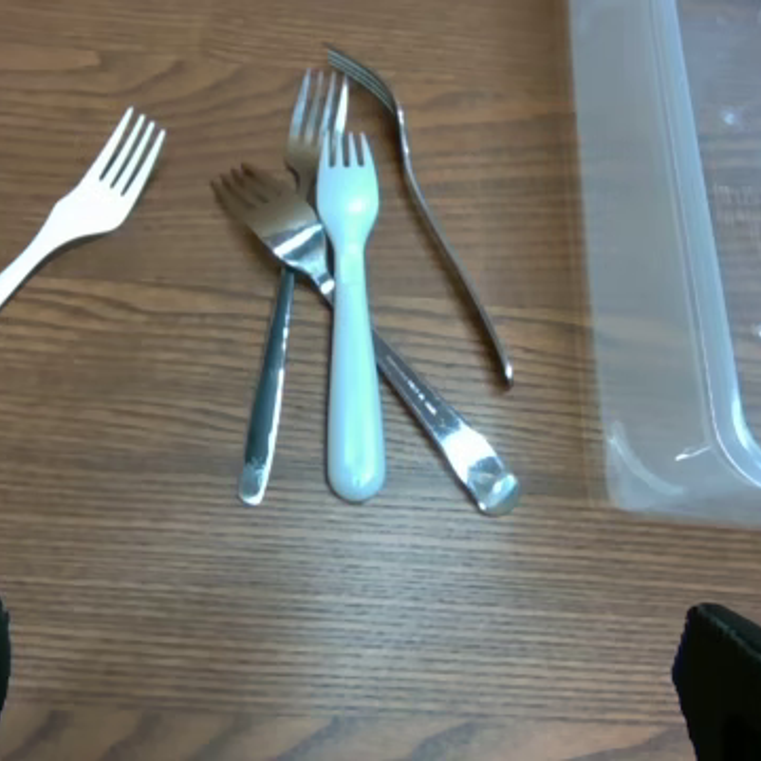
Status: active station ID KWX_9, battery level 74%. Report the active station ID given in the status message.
KWX_9
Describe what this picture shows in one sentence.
Several metal and plastic forks lie on a wood-grain surface next to a clear plastic container, with dark gripper tips at the lower edges.
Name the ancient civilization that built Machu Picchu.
Machu Picchu was built by the Inca.
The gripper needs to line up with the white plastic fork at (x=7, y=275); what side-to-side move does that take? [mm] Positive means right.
-137
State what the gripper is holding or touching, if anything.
The gripper isn't holding or touching anything.
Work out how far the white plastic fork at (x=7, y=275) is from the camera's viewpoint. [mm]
277
